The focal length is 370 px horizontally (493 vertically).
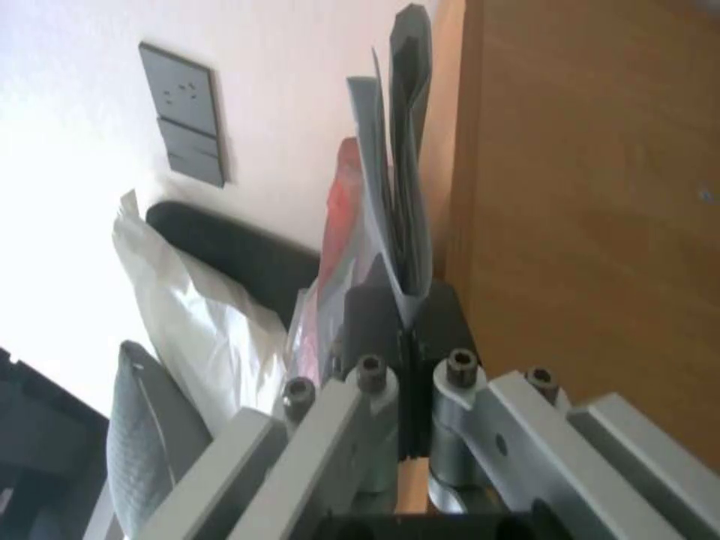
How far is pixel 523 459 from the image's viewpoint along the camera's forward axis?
7.4 centimetres

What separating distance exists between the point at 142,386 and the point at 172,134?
0.315m

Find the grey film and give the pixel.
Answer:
(400,172)

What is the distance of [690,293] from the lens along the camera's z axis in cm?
18.1

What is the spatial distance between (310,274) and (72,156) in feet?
1.406

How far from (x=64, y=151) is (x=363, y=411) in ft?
2.421

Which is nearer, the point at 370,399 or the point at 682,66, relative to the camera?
the point at 370,399

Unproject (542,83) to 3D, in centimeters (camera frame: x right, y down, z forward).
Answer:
(10.6, -8.1, 21.0)

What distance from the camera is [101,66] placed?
46.1 centimetres

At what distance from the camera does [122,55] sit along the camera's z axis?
44.5 centimetres

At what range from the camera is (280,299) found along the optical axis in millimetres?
690

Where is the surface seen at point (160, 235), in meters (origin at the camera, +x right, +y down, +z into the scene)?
(-0.360, -0.046, 0.649)

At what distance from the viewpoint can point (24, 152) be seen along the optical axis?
0.621m

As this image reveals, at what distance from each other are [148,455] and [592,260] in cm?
65.7

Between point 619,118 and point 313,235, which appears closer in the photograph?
point 619,118

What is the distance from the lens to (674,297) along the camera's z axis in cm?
17.8

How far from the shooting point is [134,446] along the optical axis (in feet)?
1.940
